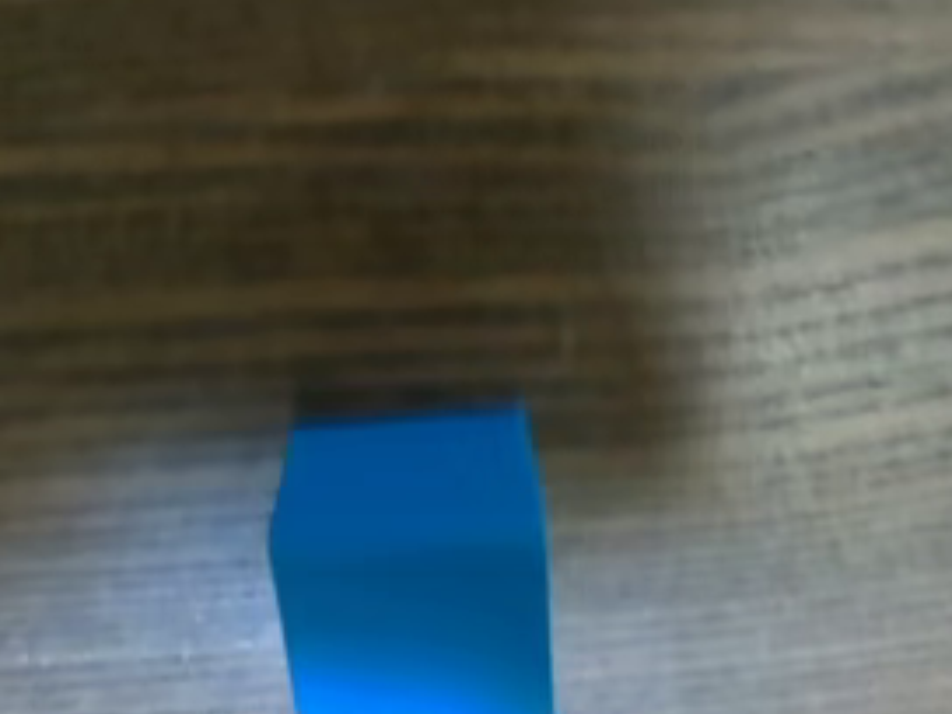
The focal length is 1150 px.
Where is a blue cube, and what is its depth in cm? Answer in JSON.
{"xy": [407, 519], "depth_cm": 10.8}
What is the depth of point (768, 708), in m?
0.146
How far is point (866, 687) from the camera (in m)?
0.145
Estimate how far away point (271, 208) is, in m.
0.118
